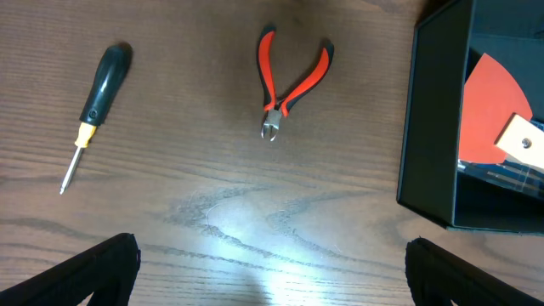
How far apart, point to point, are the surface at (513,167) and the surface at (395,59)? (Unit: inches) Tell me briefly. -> Approximately 6.4 inches.
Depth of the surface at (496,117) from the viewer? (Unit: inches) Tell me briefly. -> About 9.9 inches from the camera.
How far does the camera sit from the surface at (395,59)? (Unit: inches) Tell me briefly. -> Maybe 10.9 inches.
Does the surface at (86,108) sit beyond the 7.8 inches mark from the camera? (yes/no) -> yes
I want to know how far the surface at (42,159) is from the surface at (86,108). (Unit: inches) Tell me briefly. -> Around 2.9 inches, point to point.
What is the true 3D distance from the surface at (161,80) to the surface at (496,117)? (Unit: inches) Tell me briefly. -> About 12.5 inches, straight-line.
